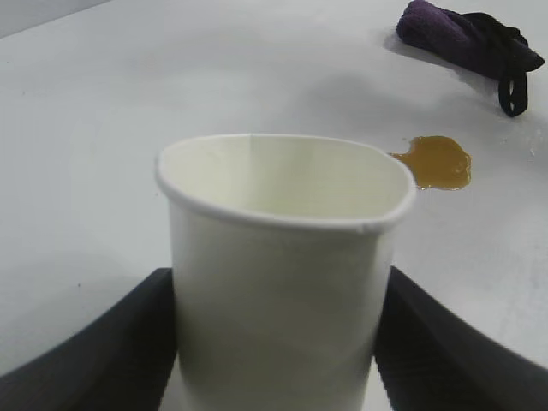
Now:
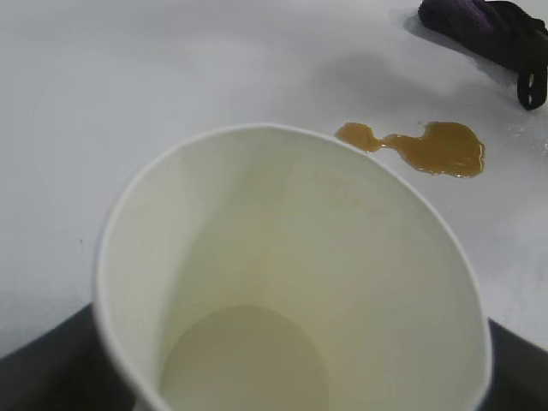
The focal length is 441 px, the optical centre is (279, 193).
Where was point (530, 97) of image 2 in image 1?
[512, 104]
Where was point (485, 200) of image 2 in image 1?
[474, 211]
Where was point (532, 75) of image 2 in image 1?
[511, 82]
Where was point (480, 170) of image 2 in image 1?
[468, 181]
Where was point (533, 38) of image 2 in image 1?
[509, 45]
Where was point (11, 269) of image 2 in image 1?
[11, 320]
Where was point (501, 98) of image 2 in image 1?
[484, 107]
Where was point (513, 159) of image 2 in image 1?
[500, 167]
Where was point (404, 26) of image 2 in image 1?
[384, 45]
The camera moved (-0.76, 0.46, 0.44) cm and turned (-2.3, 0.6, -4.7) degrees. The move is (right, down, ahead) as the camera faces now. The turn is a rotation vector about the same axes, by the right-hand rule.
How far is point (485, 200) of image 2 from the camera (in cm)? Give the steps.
In image 1: (474, 211)
Lens distortion: small
Corrected for the turn = (474, 211) rotated by (2.3, -0.6, 4.7) degrees = (467, 209)
Shift in x = 467 - 485 = -18 px
Pixels from centre = 467 - 279 = 188 px
Depth = (focal length * move right - pixels from centre * move ahead) / shift = (441 * (-0.76) - 188 * 0.44) / (-18) = (-335.16 - 82.72) / (-18) = -417.88 / (-18) = 23.2 cm
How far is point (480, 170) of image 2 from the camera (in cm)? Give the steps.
In image 1: (468, 181)
Lens distortion: small
Corrected for the turn = (468, 181) rotated by (2.3, -0.6, 4.7) degrees = (464, 179)
Shift in x = 464 - 480 = -16 px
Pixels from centre = 464 - 279 = 185 px
Depth = (focal length * move right - pixels from centre * move ahead) / shift = (441 * (-0.76) - 185 * 0.44) / (-16) = (-335.16 - 81.4) / (-16) = -416.56 / (-16) = 26.0 cm
